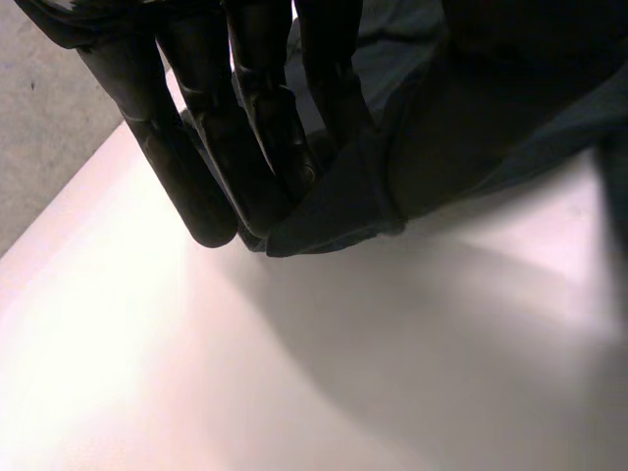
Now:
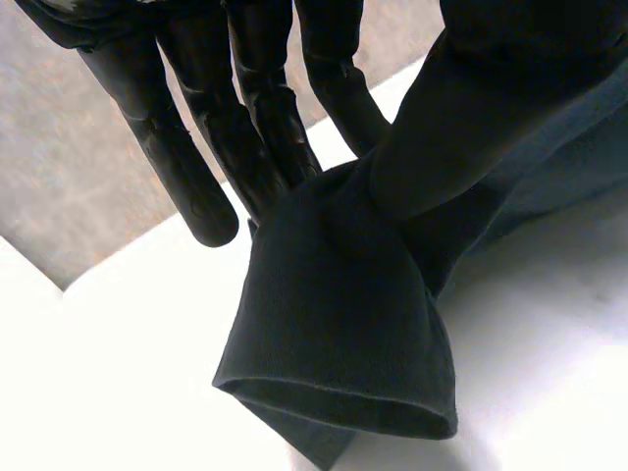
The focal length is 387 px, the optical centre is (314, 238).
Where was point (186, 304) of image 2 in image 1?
[127, 318]
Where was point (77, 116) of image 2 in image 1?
out of view
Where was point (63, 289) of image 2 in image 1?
out of view
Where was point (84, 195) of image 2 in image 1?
out of view
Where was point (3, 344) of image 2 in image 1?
out of view
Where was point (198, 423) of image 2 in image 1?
out of view
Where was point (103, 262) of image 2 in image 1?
out of view
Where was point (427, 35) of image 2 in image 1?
out of view
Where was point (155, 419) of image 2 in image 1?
out of view
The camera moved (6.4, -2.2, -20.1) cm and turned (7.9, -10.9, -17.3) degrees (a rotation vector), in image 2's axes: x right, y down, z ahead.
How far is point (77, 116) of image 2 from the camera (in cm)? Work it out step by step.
In image 1: out of view, so can't triangulate
Depth by eye ≈ 66.7 cm
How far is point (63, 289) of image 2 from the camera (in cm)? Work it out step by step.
In image 1: out of view, so can't triangulate
Depth by eye ≈ 75.0 cm
